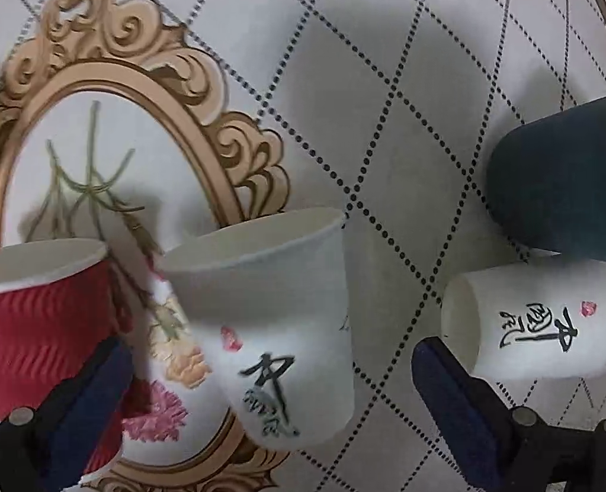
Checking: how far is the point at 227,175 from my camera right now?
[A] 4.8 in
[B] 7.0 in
B
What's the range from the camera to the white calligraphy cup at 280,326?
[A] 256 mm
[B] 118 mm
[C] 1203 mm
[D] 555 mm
B
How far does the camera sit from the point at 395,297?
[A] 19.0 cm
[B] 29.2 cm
A
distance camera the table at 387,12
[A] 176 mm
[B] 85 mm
A
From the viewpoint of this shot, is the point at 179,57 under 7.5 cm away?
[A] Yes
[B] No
B
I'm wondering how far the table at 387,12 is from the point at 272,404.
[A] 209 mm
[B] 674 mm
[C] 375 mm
A
